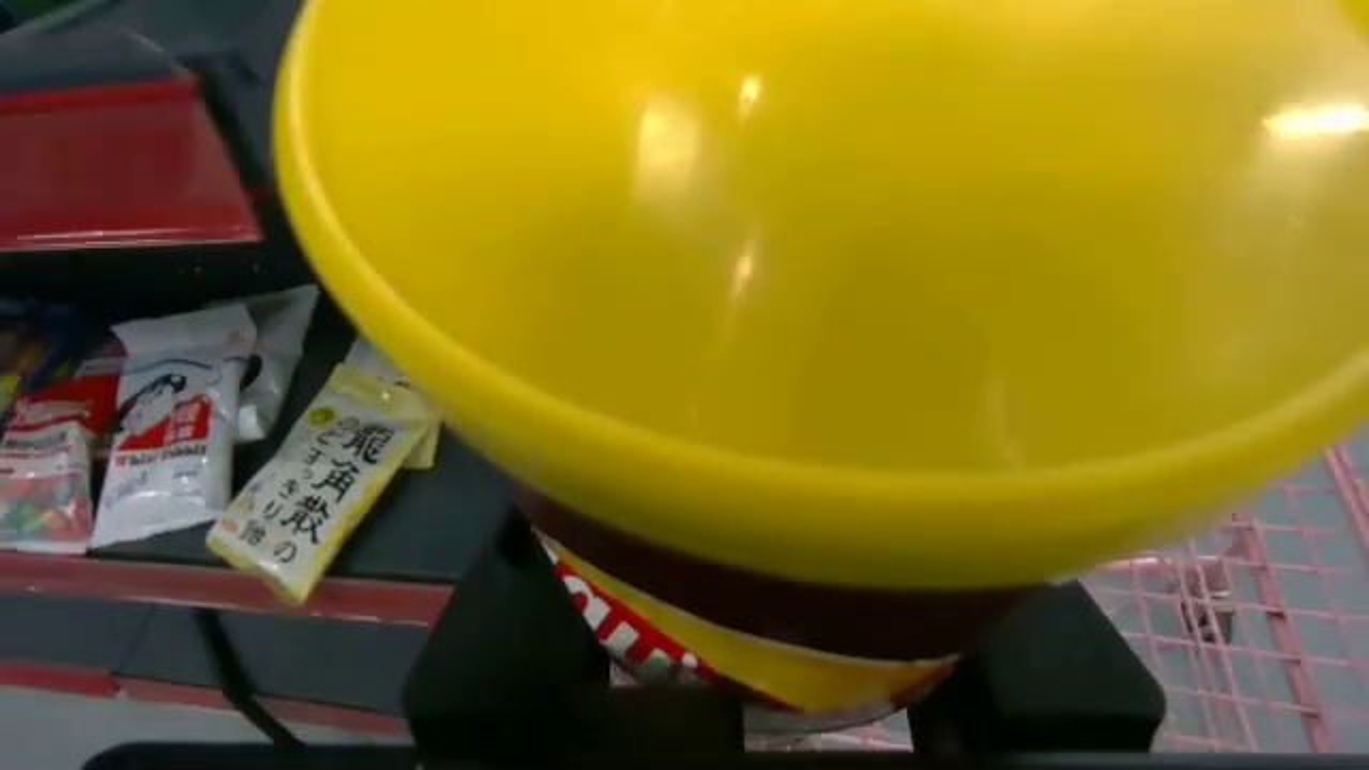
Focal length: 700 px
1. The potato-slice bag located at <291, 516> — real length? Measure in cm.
Approx. 18.2 centimeters
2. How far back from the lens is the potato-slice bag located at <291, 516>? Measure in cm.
Approx. 55.6 centimeters
